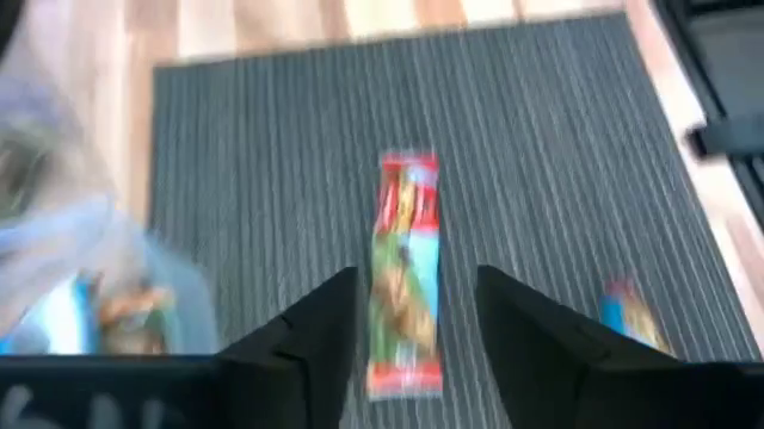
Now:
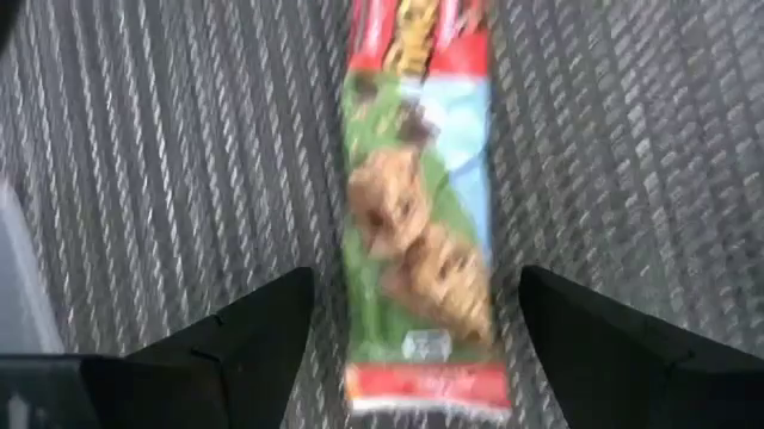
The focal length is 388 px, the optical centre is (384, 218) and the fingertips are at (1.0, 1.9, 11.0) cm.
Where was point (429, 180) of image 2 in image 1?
[409, 279]
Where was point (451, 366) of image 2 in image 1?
[417, 369]
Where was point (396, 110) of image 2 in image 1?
[396, 251]
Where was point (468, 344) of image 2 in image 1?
[424, 355]
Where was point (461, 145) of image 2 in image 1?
[425, 264]
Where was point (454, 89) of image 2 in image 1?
[423, 241]
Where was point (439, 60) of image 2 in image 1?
[416, 229]
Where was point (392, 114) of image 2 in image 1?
[394, 253]
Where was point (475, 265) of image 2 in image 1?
[429, 317]
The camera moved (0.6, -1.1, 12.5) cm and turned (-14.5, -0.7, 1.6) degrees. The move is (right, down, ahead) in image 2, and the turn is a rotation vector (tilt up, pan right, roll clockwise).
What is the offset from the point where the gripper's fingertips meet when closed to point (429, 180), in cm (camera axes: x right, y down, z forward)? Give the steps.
Same point in image 1: (409, 279)
Lens distortion: small, but the point shifts too little to triangulate reliably
Depth ~ 9.8 cm
Right of the camera = (x - centre x) * depth / focal length = (429 - 384) * 9.8 / 388 = 1.1 cm
Down from the camera = (y - centre y) * depth / focal length = (180 - 218) * 9.8 / 388 = -1.0 cm
Offset = (right, down, depth) - fingertips = (1.1, -1.0, 9.8) - (1.0, 1.9, 11.0) = (0.1, -2.9, -1.2) cm
Would the fingertips close on that exact spot? no
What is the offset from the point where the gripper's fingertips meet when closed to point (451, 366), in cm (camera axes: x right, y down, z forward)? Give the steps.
Same point in image 1: (417, 369)
Lens distortion: small
Without the rotation = (417, 369) rotated by (14.5, 0.7, -1.6) degrees = (422, 263)
Disparity in y = 263 - 366 = -103 px
Pixels from centre = 263 - 218 = 45 px
Depth = (focal length * move down - pixels from centre * move ahead) / disparity = (388 * (-1.1) - 45 * 12.5) / (-103) = (-426.8 - 562.5) / (-103) = -989.3 / (-103) = 9.6 cm
Right of the camera = (x - centre x) * depth / focal length = (451 - 384) * 9.6 / 388 = 1.7 cm
Down from the camera = (y - centre y) * depth / focal length = (366 - 218) * 9.6 / 388 = 3.7 cm
Offset = (right, down, depth) - fingertips = (1.7, 3.7, 9.6) - (1.0, 1.9, 11.0) = (0.7, 1.8, -1.4) cm
Would the fingertips close on that exact spot? maybe
